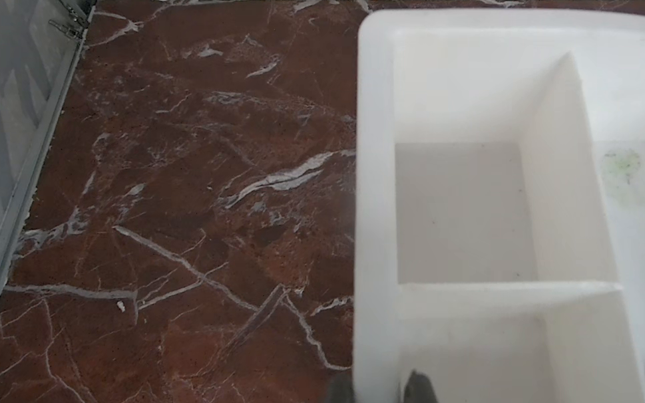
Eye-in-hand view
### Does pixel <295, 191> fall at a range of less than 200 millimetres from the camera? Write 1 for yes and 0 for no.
0

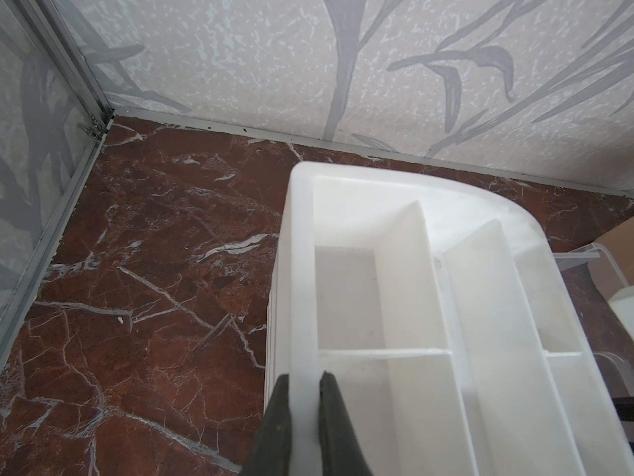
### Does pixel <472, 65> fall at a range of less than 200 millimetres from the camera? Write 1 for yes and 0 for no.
0

